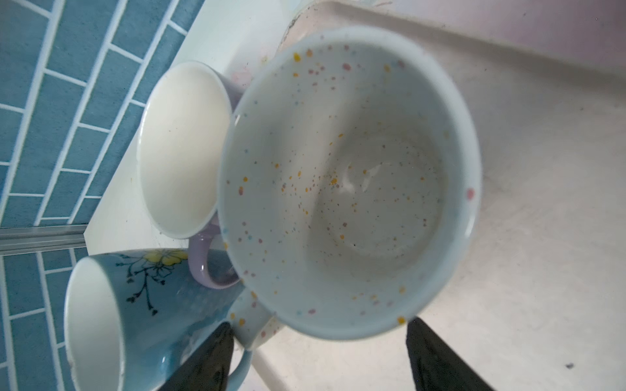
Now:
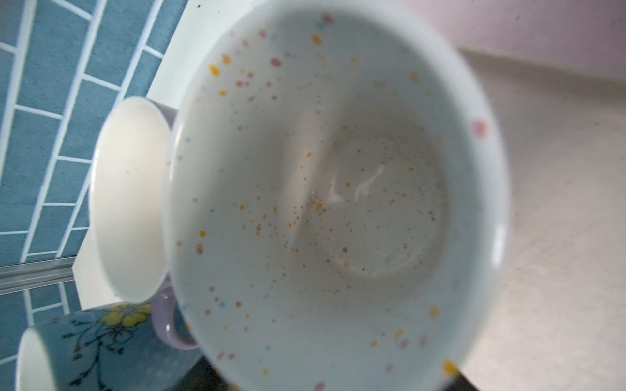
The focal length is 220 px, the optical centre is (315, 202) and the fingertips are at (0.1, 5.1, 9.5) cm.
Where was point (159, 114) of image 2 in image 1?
[217, 78]
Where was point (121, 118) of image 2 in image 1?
[172, 80]
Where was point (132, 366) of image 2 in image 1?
[172, 296]
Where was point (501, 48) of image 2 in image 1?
[507, 39]
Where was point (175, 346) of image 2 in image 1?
[206, 285]
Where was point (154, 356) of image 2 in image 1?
[188, 292]
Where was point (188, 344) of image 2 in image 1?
[218, 284]
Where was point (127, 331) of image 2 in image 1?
[166, 268]
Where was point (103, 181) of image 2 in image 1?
[149, 135]
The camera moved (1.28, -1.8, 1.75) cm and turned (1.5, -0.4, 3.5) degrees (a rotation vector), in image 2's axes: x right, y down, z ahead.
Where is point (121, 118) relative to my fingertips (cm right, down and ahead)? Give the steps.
Match in image 1: (172, 80)
Lens distortion: small
Without the rotation = (172, 80) rotated by (-1.5, 0.4, -3.5) degrees = (169, 97)
Shift in x = 169 − 121 = 48 px
Pixels from centre = 169 − 315 = -146 px
Depth = (focal length × move right − pixels from centre × move ahead) ÷ shift = (220 × 1.28 − (-146) × 1.75) ÷ 48 = (281.6 − (-255.5)) ÷ 48 = 537.1 ÷ 48 = 11.2 cm
Right of the camera ≈ -9.9 cm
Down from the camera ≈ -4.0 cm
Offset = (right, down, depth) − fingertips = (-9.9, -4.0, 11.2) − (0.1, 5.1, 9.5) = (-10.0, -9.1, 1.7) cm
Between the fingers? no
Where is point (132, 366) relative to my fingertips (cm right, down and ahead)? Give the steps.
Match in image 1: (172, 296)
Lens distortion: small
Without the rotation = (172, 296) rotated by (-1.5, 0.4, -3.5) degrees = (179, 311)
Shift in y = 311 − 366 = -55 px
Pixels from centre = 311 − 202 = 109 px
Depth = (focal length × move down − pixels from centre × move ahead) ÷ shift = (220 × (-1.8) − 109 × 1.75) ÷ (-55) = (-396 − 190.75) ÷ (-55) = -586.75 ÷ (-55) = 10.7 cm
Right of the camera ≈ -9.0 cm
Down from the camera ≈ 7.5 cm
Offset = (right, down, depth) − fingertips = (-9.0, 7.5, 10.7) − (0.1, 5.1, 9.5) = (-9.1, 2.4, 1.2) cm
Between the fingers? no
